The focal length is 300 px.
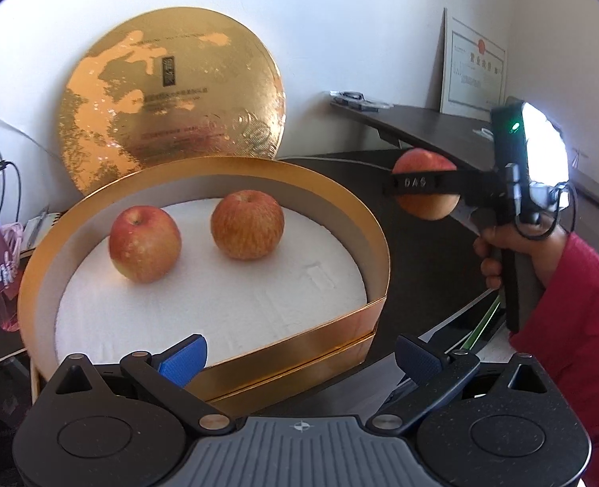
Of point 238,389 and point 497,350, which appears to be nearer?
point 238,389

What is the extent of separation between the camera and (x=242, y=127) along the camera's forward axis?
0.439 metres

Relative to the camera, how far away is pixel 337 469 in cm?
4.2

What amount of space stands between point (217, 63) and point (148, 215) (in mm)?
275

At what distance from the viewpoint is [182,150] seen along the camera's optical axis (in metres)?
0.411

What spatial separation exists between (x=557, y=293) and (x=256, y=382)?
0.227m

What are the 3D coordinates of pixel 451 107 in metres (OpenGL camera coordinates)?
(0.443, 0.408, -0.722)

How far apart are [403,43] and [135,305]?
780mm

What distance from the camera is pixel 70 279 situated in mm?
284

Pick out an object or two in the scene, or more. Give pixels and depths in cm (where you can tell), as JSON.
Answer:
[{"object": "red sleeve", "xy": [577, 303]}, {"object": "framed certificate", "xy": [473, 72], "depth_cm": 70.1}, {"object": "round gold box", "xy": [227, 171], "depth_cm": 41.8}, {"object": "phone", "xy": [1, 403]}]

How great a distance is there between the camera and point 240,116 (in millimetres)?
432

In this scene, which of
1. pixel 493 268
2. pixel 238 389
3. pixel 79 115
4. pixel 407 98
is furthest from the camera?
pixel 407 98

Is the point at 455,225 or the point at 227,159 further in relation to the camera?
the point at 455,225

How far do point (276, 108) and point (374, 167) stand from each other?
0.934 feet

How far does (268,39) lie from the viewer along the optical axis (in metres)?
0.466

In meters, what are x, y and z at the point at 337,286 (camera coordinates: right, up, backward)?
(0.041, -0.046, -0.313)

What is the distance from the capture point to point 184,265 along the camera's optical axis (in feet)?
1.055

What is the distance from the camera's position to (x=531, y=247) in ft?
0.597
